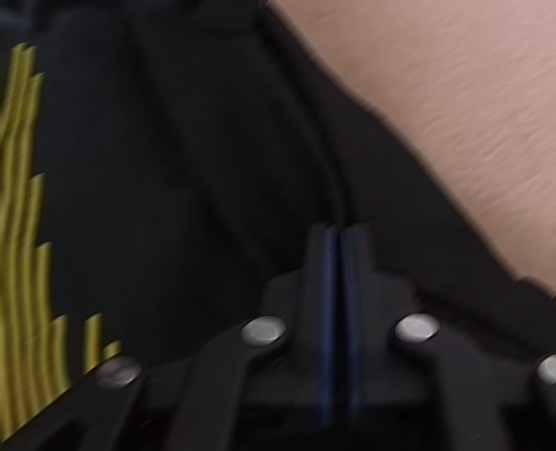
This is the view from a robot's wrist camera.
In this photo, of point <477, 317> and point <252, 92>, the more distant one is point <252, 92>.
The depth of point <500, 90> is fifteen centimetres.
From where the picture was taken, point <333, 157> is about fourteen centimetres away.
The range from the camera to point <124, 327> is thirteen centimetres.
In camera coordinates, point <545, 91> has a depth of fifteen centimetres.
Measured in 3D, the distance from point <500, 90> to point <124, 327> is fifteen centimetres.
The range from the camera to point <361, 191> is fourteen centimetres.
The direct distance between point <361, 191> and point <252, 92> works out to five centimetres.
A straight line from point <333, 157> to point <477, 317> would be six centimetres long.
